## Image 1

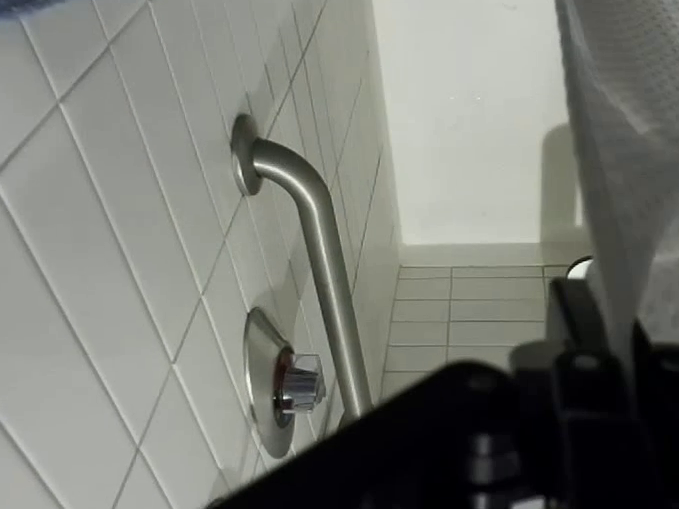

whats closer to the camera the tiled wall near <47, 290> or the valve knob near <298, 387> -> tiled wall
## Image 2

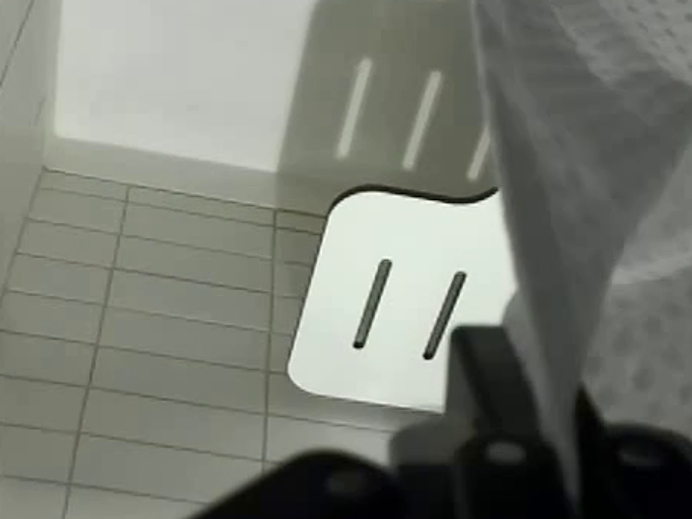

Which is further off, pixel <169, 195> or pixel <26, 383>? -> pixel <169, 195>
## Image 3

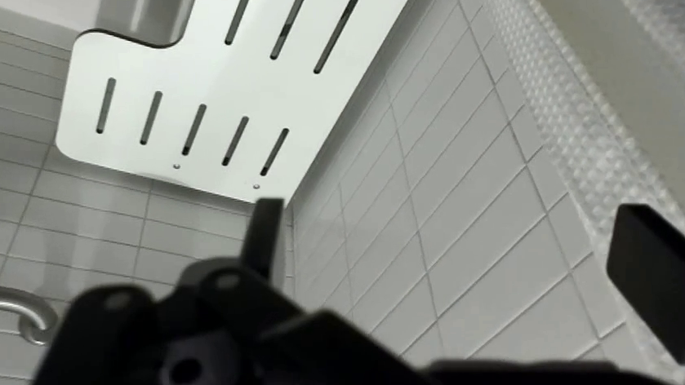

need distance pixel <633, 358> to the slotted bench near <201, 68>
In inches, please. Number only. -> 35.7
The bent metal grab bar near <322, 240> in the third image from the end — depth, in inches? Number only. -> 32.4
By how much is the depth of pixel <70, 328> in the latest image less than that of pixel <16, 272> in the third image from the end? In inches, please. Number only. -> 12.9
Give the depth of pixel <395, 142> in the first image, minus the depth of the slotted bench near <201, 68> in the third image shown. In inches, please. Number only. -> 24.1
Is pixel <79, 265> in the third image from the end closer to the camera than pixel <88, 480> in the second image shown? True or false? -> True.
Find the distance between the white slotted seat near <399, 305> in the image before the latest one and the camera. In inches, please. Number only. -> 53.5
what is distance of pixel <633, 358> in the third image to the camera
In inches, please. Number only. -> 19.6
